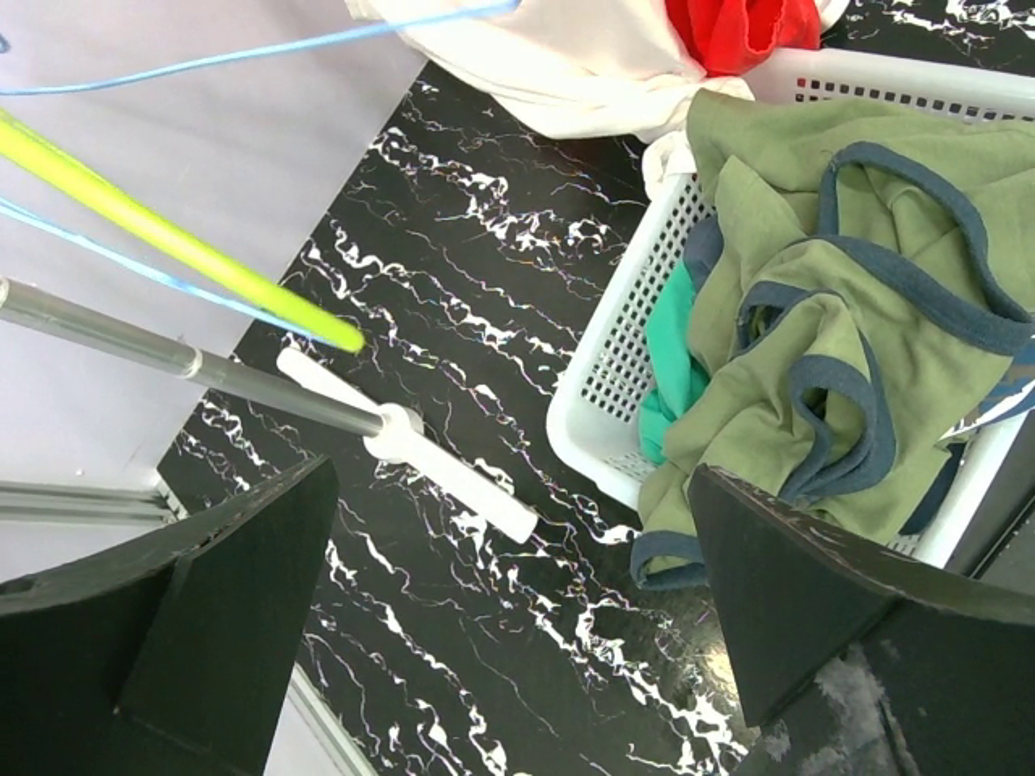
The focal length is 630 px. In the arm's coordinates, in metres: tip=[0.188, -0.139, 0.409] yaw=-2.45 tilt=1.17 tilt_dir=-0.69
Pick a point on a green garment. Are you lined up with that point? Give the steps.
Green garment: at (843, 346)
Going straight down, the gripper lands at: (723, 539)
Error right in the image ≈ 0.087 m
Error up in the image ≈ 0.083 m
Image right, in the arm's axes = (cos(yaw), sin(yaw)) = (cos(-2.45), sin(-2.45)) = (-0.770, -0.638)
Image up, in the arm's axes = (-sin(yaw), cos(yaw)) = (0.638, -0.770)
Move = error right × image right + error up × image up = 0.087 × (-0.770, -0.638) + 0.083 × (0.638, -0.770) = (-0.014, -0.119) m
Goal = tip + move = (0.188, -0.139) + (-0.014, -0.119) = (0.174, -0.258) m
Length of the move = √((-0.014)² + (-0.119)²) = 0.120 m
Lined up (within 0.02 m)? 0.120 ≥ 0.02, so no
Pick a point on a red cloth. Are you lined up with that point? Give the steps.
Red cloth: at (731, 36)
Going straight down, the gripper lands at: (723, 539)
Error right in the image ≈ 0.050 m
Error up in the image ≈ 0.319 m
Image right, in the arm's axes = (cos(yaw), sin(yaw)) = (cos(-2.45), sin(-2.45)) = (-0.770, -0.638)
Image up, in the arm's axes = (-sin(yaw), cos(yaw)) = (0.638, -0.770)
Move = error right × image right + error up × image up = 0.050 × (-0.770, -0.638) + 0.319 × (0.638, -0.770) = (0.165, -0.278) m
Goal = tip + move = (0.188, -0.139) + (0.165, -0.278) = (0.353, -0.417) m
Length of the move = √(0.165² + (-0.278)²) = 0.323 m
Lined up (within 0.02 m)? 0.323 ≥ 0.02, so no
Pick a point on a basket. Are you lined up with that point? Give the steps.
Basket: at (591, 419)
Going straight down, the gripper lands at: (723, 539)
Error right in the image ≈ -0.084 m
Error up in the image ≈ 0.089 m
Image right, in the arm's axes = (cos(yaw), sin(yaw)) = (cos(-2.45), sin(-2.45)) = (-0.770, -0.638)
Image up, in the arm's axes = (-sin(yaw), cos(yaw)) = (0.638, -0.770)
Move = error right × image right + error up × image up = -0.084 × (-0.770, -0.638) + 0.089 × (0.638, -0.770) = (0.121, -0.015) m
Goal = tip + move = (0.188, -0.139) + (0.121, -0.015) = (0.309, -0.154) m
Length of the move = √(0.121² + (-0.015)²) = 0.122 m
Lined up (within 0.02 m)? 0.122 ≥ 0.02, so no
